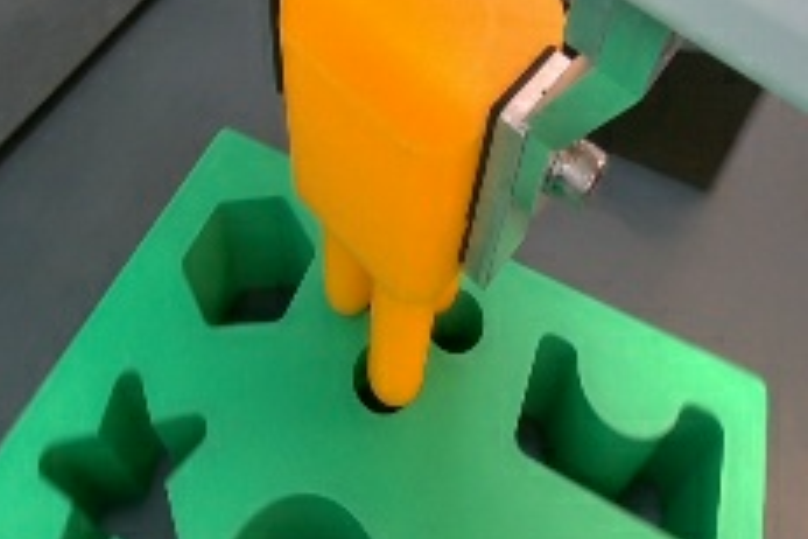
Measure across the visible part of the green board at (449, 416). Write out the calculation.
Real span ≈ 25.0 cm
Endpoints: (26, 416), (764, 416)
Span in the image = 764 - 26 = 738 px
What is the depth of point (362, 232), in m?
0.144
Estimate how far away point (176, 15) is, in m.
0.383
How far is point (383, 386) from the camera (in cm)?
17.7
